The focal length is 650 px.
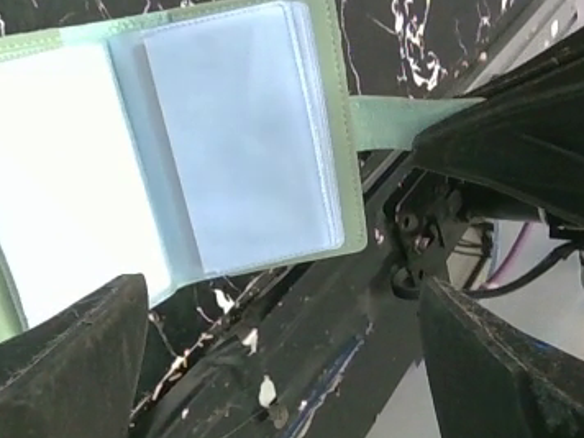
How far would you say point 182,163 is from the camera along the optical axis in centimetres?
23.1

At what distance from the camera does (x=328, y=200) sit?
0.239 meters

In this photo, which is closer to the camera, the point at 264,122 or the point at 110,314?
the point at 110,314

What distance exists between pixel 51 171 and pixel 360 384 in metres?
0.233

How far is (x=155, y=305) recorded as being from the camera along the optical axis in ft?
0.813

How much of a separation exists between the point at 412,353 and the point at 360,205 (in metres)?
0.207

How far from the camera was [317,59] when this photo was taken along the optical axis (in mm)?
227

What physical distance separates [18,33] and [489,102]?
15.4cm

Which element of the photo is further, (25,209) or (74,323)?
(25,209)

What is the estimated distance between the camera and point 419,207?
40.1 centimetres

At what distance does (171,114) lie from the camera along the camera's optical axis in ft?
0.739

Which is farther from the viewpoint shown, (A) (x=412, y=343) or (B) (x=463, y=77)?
(B) (x=463, y=77)

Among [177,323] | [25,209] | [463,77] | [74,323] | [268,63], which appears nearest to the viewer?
[74,323]

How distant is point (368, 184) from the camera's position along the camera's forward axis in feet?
1.205

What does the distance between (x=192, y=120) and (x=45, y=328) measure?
0.133m

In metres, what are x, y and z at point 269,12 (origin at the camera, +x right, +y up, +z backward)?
(-0.008, 0.071, -0.221)

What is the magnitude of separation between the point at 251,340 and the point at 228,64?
0.134m

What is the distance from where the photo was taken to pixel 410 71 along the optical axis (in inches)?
15.52

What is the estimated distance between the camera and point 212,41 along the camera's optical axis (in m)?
0.223

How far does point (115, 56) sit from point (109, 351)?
13.1cm

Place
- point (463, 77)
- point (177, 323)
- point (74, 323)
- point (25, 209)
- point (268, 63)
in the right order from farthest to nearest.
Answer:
1. point (463, 77)
2. point (177, 323)
3. point (268, 63)
4. point (25, 209)
5. point (74, 323)

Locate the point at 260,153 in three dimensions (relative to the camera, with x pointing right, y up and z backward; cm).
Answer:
(-1.2, 2.4, -23.4)

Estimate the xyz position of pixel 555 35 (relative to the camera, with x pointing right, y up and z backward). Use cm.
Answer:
(24.9, 17.4, -60.4)
